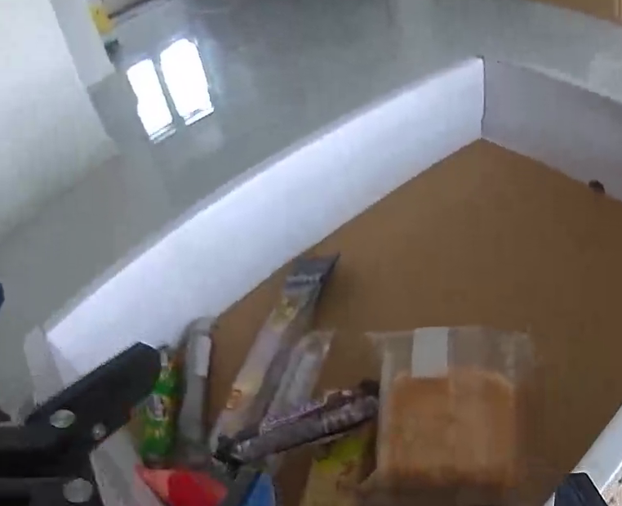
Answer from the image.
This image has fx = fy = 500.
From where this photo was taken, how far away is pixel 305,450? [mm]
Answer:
Around 284 millimeters.
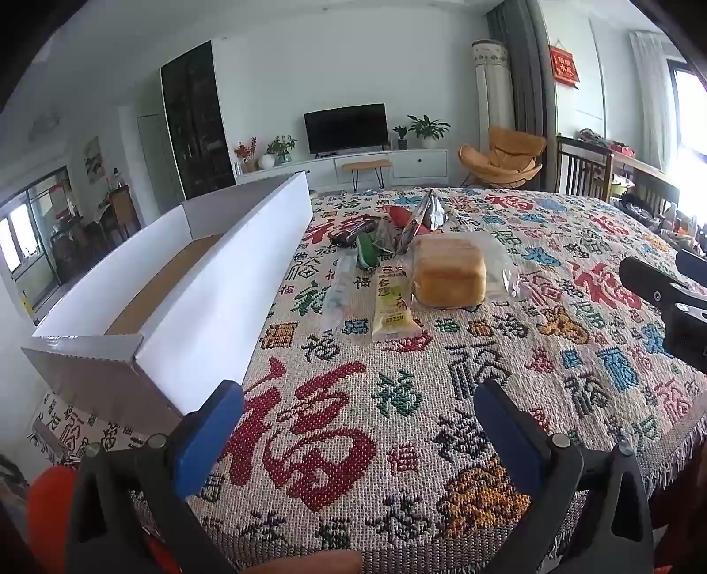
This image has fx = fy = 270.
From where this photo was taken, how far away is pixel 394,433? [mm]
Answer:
Around 164 millimeters.
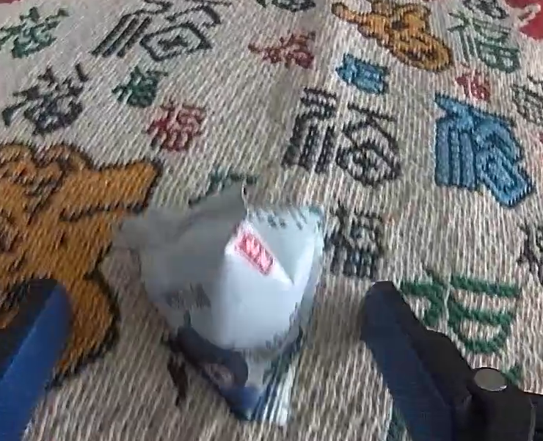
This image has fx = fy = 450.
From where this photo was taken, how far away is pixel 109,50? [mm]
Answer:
Around 174 millimeters.
